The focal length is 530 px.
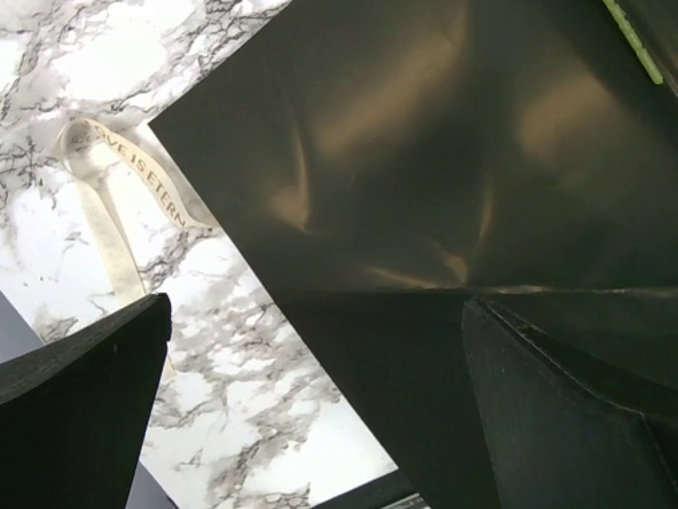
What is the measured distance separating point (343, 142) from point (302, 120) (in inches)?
1.07

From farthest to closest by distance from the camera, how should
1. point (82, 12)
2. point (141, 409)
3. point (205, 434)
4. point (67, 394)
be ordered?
point (205, 434)
point (82, 12)
point (141, 409)
point (67, 394)

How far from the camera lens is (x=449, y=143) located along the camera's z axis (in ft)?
0.99

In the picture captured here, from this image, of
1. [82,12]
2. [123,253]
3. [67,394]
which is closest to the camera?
[67,394]

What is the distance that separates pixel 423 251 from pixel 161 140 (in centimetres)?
17.6

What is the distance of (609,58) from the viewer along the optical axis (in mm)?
280

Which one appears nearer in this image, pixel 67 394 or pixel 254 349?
pixel 67 394

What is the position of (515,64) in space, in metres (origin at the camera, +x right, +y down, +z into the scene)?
(0.097, -0.105, 0.285)

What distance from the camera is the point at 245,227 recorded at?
0.32m

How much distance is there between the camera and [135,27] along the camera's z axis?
1.071 feet

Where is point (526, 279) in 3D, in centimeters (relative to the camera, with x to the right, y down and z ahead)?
(11.2, 1.5, 31.5)

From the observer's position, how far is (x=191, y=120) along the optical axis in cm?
31.8

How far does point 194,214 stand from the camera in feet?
1.18

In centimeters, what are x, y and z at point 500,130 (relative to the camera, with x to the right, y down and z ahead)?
(9.2, -7.1, 29.6)

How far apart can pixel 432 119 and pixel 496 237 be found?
0.259 ft

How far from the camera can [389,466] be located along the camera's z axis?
39.9cm

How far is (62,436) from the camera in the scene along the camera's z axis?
3.68 inches

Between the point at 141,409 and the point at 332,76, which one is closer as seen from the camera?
the point at 141,409

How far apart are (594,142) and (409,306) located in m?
0.14

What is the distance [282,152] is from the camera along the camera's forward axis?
0.31 m

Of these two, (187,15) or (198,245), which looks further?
(198,245)

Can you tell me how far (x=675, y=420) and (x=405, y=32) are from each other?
26.7cm

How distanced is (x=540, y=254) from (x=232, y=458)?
285 mm
